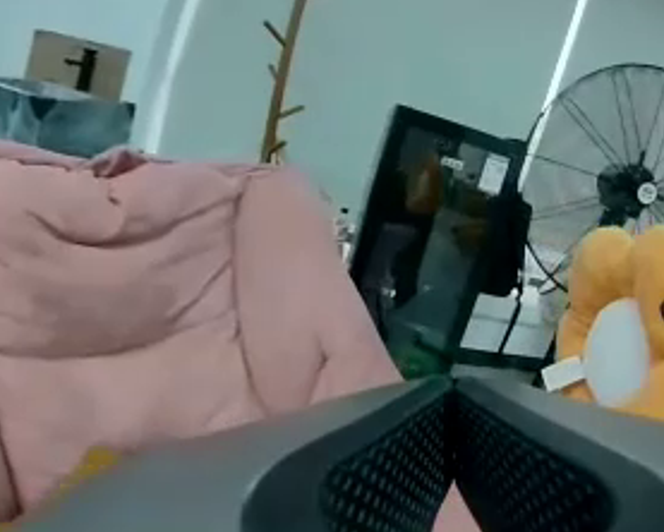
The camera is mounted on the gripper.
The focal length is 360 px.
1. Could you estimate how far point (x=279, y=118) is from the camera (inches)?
The camera is 41.0 in from point (x=279, y=118).
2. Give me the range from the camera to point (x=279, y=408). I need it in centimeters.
Depth: 53.7 cm.
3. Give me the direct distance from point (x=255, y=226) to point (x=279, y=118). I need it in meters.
It's about 0.597 m.
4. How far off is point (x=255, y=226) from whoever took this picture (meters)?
Roughly 0.575 m.
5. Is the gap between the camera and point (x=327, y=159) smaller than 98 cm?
no
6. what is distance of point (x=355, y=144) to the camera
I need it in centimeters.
The camera is 154.6 cm from point (x=355, y=144).
